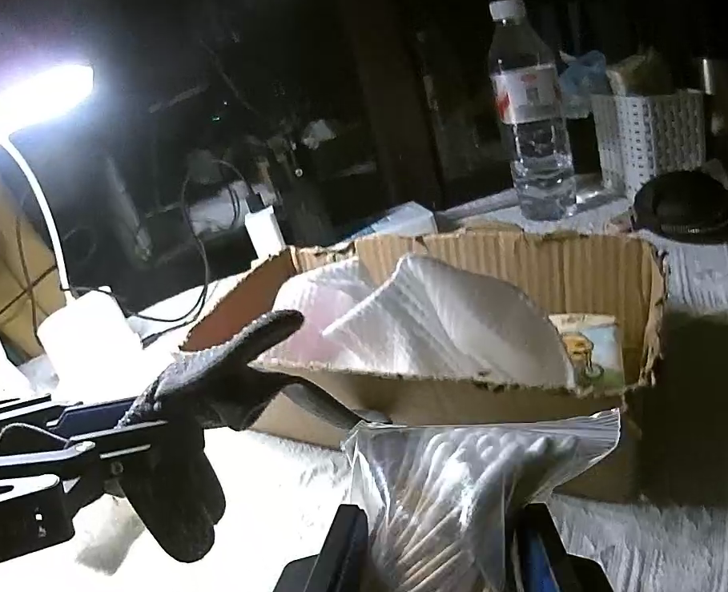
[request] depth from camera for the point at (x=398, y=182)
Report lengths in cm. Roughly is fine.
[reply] 60 cm
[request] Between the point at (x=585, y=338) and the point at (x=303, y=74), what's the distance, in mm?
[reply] 461 mm
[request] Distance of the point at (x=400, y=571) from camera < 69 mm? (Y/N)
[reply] N
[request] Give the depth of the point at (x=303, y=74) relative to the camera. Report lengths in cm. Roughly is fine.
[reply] 54 cm
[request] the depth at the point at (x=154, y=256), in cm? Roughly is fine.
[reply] 53 cm
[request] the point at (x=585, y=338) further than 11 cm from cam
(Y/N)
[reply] Y
